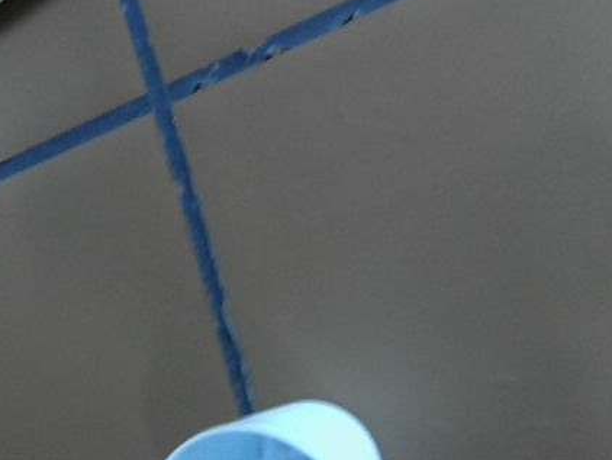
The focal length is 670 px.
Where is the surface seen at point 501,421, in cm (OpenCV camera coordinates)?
(7.5, 7.4, 27.5)

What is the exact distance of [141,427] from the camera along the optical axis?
1.032 feet

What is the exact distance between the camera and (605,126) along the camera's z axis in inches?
10.45

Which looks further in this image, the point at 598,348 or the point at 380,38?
the point at 380,38

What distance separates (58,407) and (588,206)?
255 mm

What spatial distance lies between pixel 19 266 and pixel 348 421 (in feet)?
0.59

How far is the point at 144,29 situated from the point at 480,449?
0.24 metres

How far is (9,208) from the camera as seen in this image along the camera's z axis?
0.34 meters

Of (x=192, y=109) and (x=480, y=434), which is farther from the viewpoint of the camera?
(x=192, y=109)

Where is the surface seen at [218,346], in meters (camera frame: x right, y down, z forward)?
(-0.040, 0.052, 0.305)

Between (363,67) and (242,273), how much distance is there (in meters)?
0.10

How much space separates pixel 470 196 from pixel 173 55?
0.495 ft

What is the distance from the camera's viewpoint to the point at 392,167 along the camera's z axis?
0.29 metres

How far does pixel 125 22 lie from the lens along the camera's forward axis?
31.9 cm

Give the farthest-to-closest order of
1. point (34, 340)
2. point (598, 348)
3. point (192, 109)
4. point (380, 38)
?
point (34, 340)
point (192, 109)
point (380, 38)
point (598, 348)

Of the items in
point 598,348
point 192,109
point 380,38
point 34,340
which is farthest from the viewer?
point 34,340

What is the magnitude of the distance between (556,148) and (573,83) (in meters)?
0.03

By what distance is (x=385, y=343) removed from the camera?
11.28 inches

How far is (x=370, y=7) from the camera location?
288 millimetres

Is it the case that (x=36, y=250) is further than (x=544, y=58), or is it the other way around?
(x=36, y=250)

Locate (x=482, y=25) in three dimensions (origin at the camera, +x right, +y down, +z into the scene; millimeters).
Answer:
(72, -84, 277)

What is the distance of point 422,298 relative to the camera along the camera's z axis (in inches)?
11.13

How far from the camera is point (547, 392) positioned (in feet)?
0.89
